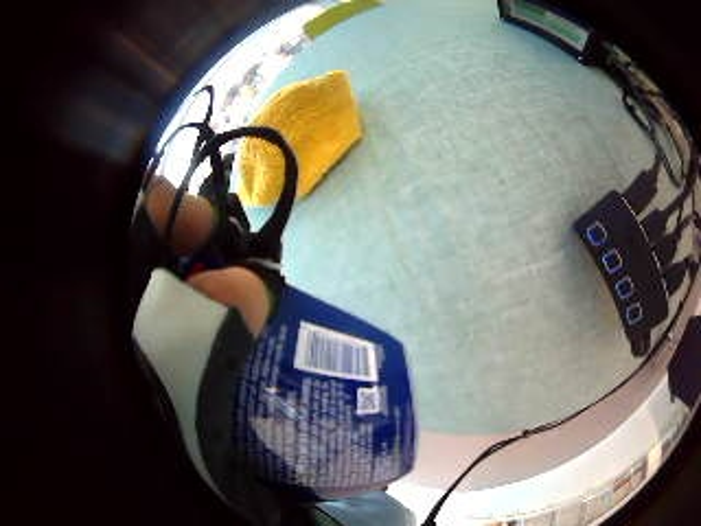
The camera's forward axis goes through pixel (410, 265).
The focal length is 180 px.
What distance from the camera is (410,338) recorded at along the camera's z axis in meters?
0.145

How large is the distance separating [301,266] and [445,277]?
0.158 m

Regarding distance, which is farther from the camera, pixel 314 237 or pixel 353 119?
pixel 314 237

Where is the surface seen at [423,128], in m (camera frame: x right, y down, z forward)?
(0.010, -0.102, 0.108)

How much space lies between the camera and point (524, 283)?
0.332 ft

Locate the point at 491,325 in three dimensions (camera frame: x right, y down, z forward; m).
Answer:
(0.058, 0.044, 0.117)

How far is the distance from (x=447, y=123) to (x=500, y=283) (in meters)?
0.119

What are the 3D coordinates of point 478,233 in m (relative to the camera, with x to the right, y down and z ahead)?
(0.044, -0.021, 0.110)

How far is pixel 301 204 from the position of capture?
166mm

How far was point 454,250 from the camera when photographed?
0.390 ft

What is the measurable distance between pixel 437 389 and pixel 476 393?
39mm

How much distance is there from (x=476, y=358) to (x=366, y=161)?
0.184m

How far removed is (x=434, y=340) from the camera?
0.449 ft

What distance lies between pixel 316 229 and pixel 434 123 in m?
0.143

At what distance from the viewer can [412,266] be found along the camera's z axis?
13.2cm

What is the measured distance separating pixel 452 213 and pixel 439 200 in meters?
0.013

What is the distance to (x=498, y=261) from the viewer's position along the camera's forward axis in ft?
0.352

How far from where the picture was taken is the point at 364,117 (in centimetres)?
12.3

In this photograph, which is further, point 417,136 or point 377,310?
point 377,310

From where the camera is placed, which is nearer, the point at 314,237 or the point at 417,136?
the point at 417,136

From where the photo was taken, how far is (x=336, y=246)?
0.509 ft
